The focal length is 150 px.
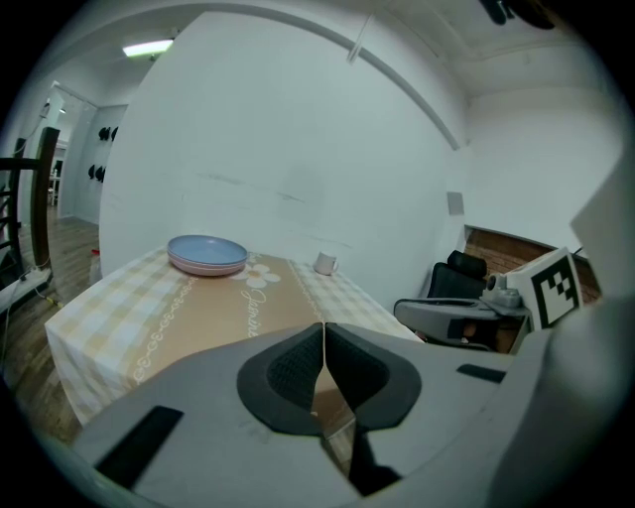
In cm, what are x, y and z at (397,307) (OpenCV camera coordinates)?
(9.4, 6.8, 16.6)

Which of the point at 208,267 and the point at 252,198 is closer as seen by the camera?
the point at 208,267

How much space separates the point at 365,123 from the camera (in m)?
0.66

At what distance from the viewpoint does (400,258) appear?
1.02 metres

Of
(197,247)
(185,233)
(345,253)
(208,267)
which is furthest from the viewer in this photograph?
(345,253)

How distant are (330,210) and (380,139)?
54.1cm

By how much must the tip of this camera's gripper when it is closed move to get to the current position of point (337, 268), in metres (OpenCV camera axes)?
(0.088, 0.040, 0.728)

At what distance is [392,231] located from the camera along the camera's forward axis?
3.037 feet

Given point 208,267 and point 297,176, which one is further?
point 297,176

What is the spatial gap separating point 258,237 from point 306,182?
0.34 metres

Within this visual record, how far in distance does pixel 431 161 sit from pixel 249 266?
141.4 cm

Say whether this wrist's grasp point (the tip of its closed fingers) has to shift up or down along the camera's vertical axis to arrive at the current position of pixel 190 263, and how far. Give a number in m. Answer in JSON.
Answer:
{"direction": "up", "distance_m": 0.026}

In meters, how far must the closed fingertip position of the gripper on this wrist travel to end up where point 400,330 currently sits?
0.39

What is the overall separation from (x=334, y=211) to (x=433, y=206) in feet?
3.00

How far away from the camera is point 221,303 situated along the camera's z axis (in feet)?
0.91

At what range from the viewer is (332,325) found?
99 mm

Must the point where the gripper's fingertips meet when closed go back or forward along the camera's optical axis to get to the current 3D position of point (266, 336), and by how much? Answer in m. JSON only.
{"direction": "back", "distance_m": 0.026}

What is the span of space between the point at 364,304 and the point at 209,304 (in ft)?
1.49

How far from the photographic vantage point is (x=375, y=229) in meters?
0.87

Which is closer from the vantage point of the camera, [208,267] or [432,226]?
[208,267]

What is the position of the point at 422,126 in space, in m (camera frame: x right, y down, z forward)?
(0.765, -0.950, 0.799)

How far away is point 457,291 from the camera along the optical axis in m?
0.97

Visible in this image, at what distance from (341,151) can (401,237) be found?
2.244 feet

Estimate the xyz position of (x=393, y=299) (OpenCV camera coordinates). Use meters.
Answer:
(0.591, 0.386, 1.122)

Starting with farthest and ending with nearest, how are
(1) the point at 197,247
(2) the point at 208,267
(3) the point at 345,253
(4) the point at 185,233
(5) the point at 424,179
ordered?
(5) the point at 424,179 → (3) the point at 345,253 → (4) the point at 185,233 → (1) the point at 197,247 → (2) the point at 208,267

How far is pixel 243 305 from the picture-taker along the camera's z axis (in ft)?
0.98

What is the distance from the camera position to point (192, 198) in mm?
499
